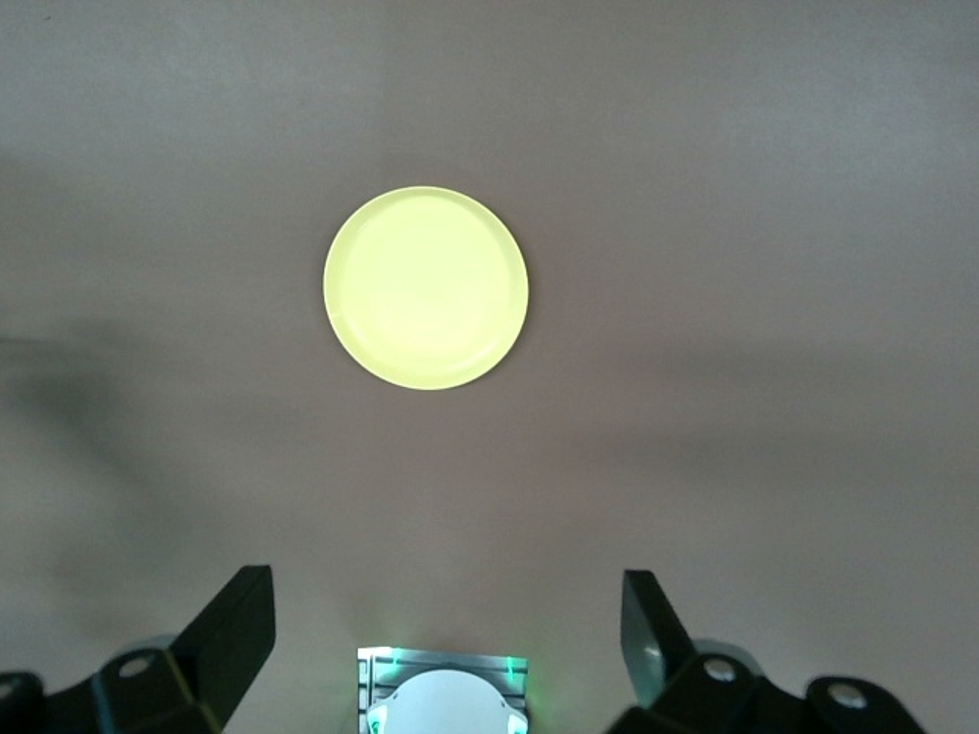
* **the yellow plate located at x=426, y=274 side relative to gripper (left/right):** Left
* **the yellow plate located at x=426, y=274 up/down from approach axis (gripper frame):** Up by 10.2 centimeters
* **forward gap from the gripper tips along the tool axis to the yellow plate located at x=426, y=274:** 39.6 centimeters
